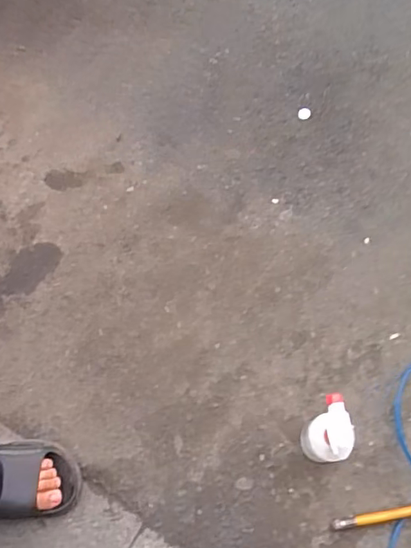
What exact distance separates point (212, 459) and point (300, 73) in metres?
0.898

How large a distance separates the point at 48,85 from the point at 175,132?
1.101ft

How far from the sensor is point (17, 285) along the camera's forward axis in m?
1.059

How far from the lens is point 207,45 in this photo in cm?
125.6

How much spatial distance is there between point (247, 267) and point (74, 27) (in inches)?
30.52

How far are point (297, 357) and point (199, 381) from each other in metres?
0.193

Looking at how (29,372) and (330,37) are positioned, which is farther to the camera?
(330,37)

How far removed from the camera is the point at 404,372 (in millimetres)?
942

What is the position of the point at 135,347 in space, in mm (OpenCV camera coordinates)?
(-134, 141, 1003)

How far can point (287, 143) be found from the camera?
1.144 metres

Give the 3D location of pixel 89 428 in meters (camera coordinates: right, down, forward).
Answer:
(-0.208, 0.280, 0.956)

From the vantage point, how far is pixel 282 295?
1.020 meters

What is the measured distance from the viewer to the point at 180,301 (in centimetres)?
102.7

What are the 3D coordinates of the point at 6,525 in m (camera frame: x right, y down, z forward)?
(-0.333, 0.424, 0.907)

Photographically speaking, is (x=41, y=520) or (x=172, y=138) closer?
(x=41, y=520)

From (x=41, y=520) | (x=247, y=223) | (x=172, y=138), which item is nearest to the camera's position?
(x=41, y=520)

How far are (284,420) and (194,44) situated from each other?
94.0 cm

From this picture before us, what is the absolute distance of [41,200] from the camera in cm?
112.7

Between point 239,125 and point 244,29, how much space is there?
27.8 cm

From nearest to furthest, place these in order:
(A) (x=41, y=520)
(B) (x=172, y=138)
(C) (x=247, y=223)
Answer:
(A) (x=41, y=520) < (C) (x=247, y=223) < (B) (x=172, y=138)

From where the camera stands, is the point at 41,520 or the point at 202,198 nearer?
the point at 41,520

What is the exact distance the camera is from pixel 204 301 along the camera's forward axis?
1023mm

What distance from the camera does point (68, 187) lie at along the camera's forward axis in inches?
44.46
